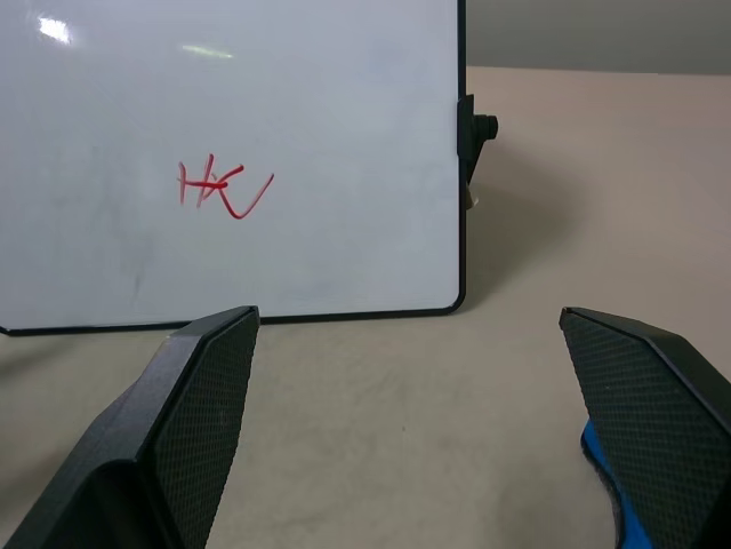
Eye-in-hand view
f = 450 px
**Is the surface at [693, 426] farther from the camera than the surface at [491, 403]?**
no

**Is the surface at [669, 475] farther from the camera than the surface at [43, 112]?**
no

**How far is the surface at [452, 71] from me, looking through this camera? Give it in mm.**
Approximately 236 mm.

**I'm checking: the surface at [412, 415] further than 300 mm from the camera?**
no

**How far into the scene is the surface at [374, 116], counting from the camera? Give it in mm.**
Roughly 242 mm from the viewpoint.

